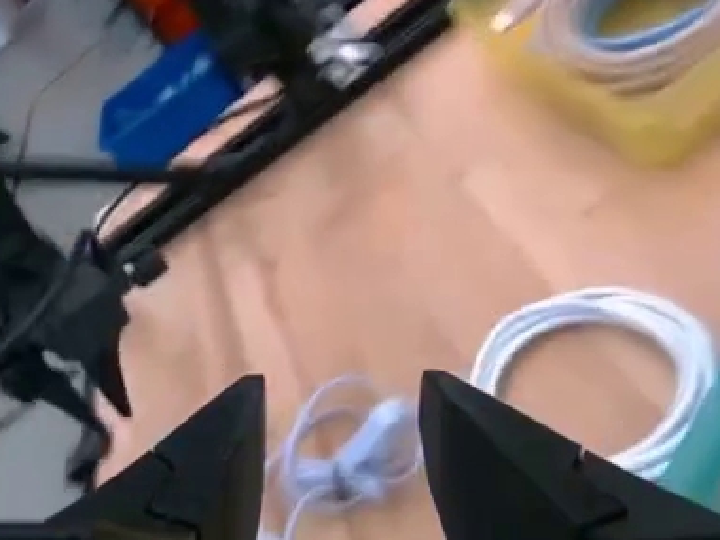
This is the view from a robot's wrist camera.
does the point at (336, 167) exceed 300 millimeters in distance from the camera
Yes.

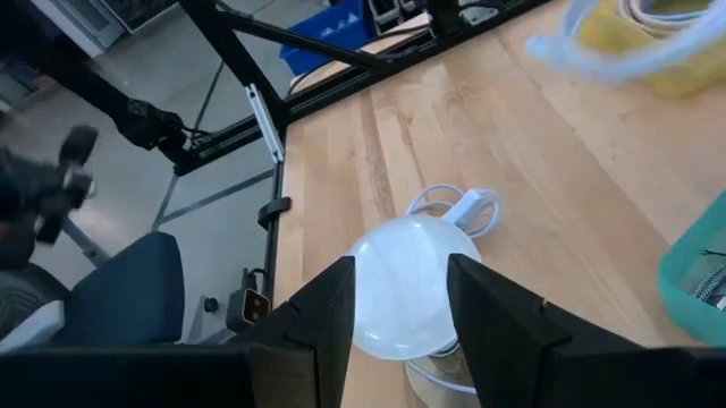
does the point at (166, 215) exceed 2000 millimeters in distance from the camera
Yes.

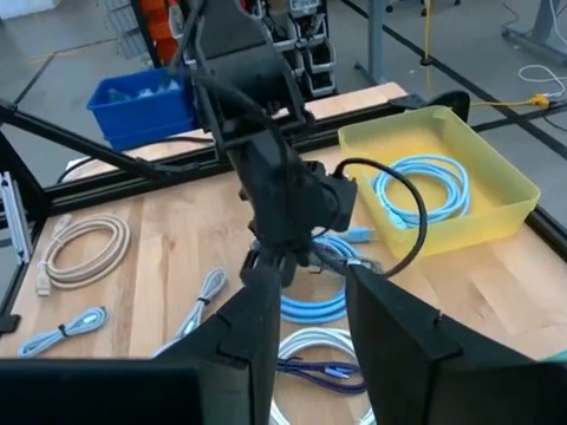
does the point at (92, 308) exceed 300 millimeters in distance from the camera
Yes.

